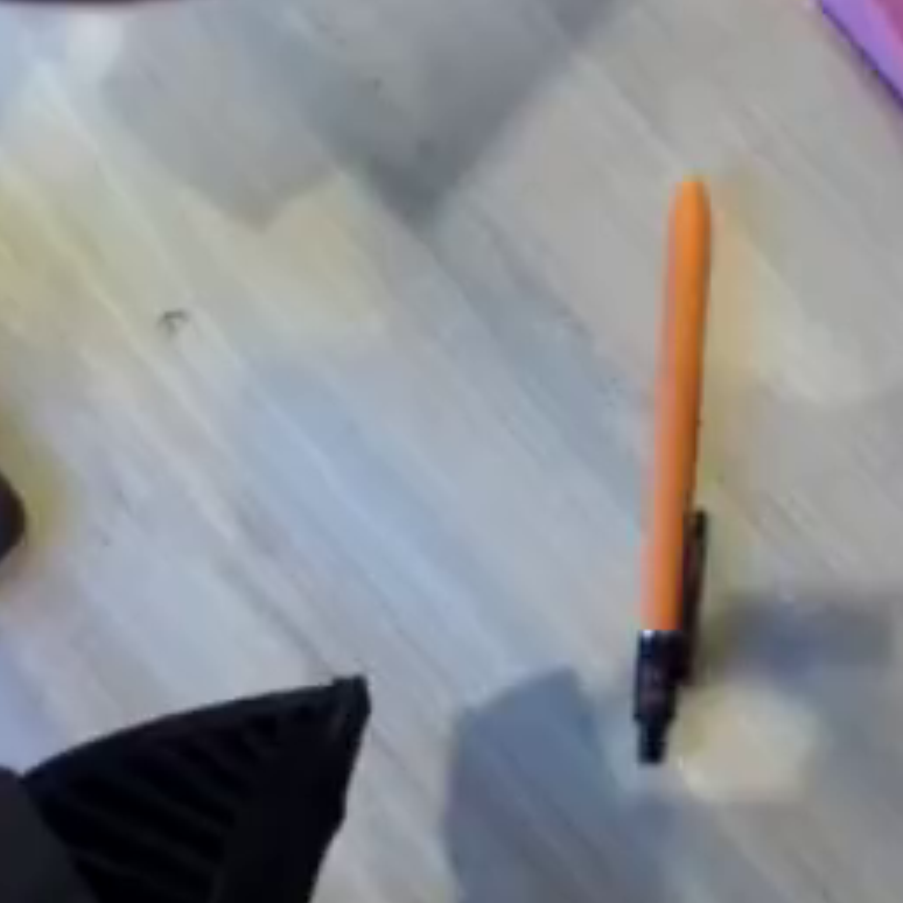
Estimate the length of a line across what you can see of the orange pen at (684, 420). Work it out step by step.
True span ~ 14.5 cm
Edge pixels: (660, 758), (701, 182)
Span in the image = sqrt((701 - 660)**2 + (758 - 182)**2) = 577 px
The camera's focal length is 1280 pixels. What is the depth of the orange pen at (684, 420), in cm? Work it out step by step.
Depth = focal length * true span / span in the image = 1280 * 14.5 / 577 = 32.2 cm
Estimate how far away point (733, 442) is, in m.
0.327
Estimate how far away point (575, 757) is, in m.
0.337
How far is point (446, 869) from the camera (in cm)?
34.4
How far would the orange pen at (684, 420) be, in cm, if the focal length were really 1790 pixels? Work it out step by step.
Depth = focal length * true span / span in the image = 1790 * 14.5 / 577 = 45.0 cm
